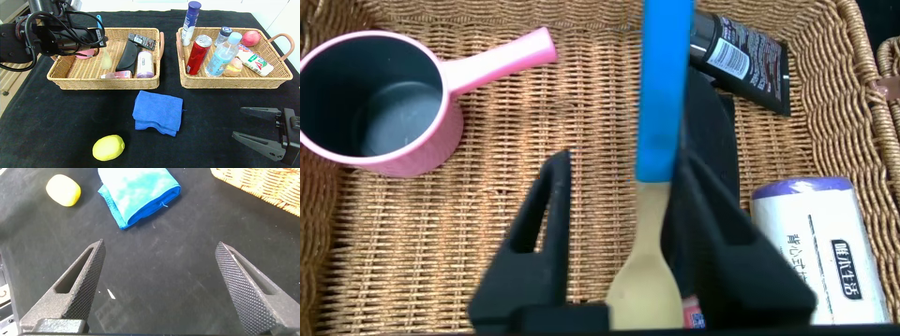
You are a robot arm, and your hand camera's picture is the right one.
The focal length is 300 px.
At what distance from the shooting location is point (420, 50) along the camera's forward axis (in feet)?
0.634

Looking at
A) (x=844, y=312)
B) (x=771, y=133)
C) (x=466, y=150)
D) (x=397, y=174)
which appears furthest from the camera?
(x=771, y=133)

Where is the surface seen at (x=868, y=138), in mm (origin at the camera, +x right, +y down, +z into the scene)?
(195, -20, 213)

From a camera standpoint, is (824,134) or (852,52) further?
(824,134)

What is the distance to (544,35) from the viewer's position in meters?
0.190

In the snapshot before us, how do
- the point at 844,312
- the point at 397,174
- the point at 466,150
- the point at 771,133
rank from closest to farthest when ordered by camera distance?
1. the point at 844,312
2. the point at 397,174
3. the point at 466,150
4. the point at 771,133

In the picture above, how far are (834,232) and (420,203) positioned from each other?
0.918 ft

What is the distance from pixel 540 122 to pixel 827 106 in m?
0.232

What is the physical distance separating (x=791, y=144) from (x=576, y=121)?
0.186 m

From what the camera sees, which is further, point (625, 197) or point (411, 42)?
point (625, 197)

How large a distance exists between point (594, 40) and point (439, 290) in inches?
9.33

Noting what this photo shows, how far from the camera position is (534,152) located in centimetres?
24.0

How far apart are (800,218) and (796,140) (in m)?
0.102

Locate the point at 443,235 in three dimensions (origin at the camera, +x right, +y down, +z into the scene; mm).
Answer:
(-110, 50, 219)

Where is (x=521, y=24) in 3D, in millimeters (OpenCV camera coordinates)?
(-63, -125, 264)

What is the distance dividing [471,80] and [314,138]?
9.8 cm

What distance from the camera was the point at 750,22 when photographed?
25.8 centimetres

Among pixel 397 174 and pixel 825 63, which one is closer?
pixel 397 174

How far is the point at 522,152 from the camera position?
240 millimetres

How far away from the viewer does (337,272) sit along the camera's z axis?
20.6 centimetres

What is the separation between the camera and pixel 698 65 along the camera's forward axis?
23.7 centimetres

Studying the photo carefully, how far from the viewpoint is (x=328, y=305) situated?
20.0 cm

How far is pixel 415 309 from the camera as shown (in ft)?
0.673
